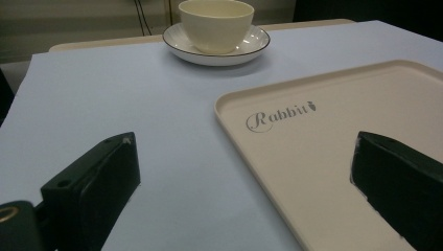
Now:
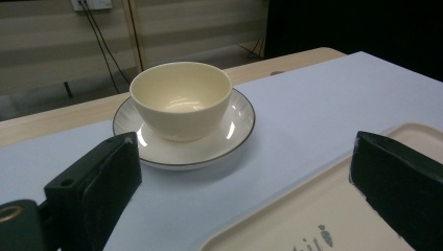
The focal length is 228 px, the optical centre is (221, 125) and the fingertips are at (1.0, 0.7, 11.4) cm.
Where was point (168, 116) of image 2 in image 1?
[204, 20]
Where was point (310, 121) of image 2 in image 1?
[316, 54]
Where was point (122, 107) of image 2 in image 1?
[169, 30]
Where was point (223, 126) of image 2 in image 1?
[242, 46]
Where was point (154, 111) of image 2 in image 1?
[195, 16]
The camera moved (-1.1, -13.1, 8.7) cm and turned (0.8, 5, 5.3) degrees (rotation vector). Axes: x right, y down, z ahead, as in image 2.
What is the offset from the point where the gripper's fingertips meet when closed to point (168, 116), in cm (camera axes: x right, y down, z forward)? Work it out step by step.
Match in image 1: (204, 20)
Lens distortion: small
With the camera's turn undone = (204, 20) rotated by (-0.8, -5, -5.3) degrees = (174, 26)
Shift in y = 26 - 116 = -90 px
Pixels from centre = 26 - 125 = -99 px
Depth = (focal length × move down - pixels from centre × move ahead) / shift = (228 × (-13.1) - (-99) × 8.7) / (-90) = (-2986.8 - (-861.3)) / (-90) = -2125.5 / (-90) = 23.6 cm
Right of the camera = (x - centre x) × depth / focal length = (168 - 221) × 23.6 / 228 = -5.5 cm
Down from the camera = (y - centre y) × depth / focal length = (116 - 125) × 23.6 / 228 = -0.9 cm
From the fingertips = (right, down, depth) - fingertips = (-5.5, -0.9, 23.6) - (1.0, 0.7, 11.4) = (-6.5, -1.6, 12.2) cm
Would the fingertips close on that exact spot? no
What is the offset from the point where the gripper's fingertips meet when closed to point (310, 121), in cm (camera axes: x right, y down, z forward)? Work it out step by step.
Match in image 1: (316, 54)
Lens distortion: small
With the camera's turn undone = (316, 54) rotated by (-0.8, -5, -5.3) degrees = (287, 52)
Shift in y = 52 - 121 = -69 px
Pixels from centre = 52 - 125 = -73 px
Depth = (focal length × move down - pixels from centre × move ahead) / shift = (228 × (-13.1) - (-73) × 8.7) / (-69) = (-2986.8 - (-635.1)) / (-69) = -2351.7 / (-69) = 34.1 cm
Right of the camera = (x - centre x) × depth / focal length = (310 - 221) × 34.1 / 228 = 13.3 cm
Down from the camera = (y - centre y) × depth / focal length = (121 - 125) × 34.1 / 228 = -0.6 cm
From the fingertips = (right, down, depth) - fingertips = (13.3, -0.6, 34.1) - (1.0, 0.7, 11.4) = (12.3, -1.3, 22.7) cm
Would the fingertips close on that exact spot? no
